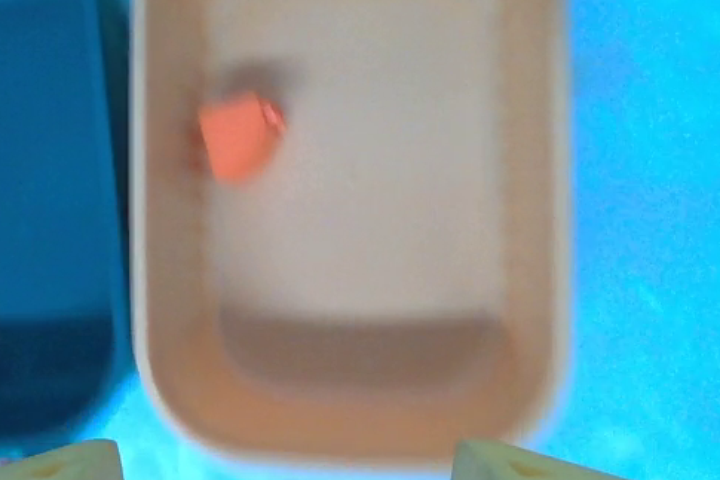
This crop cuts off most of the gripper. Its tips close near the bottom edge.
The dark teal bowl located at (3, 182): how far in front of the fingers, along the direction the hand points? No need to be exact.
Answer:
228 mm
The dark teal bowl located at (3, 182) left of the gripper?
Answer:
yes
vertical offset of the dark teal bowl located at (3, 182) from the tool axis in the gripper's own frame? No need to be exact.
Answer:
down: 32 mm
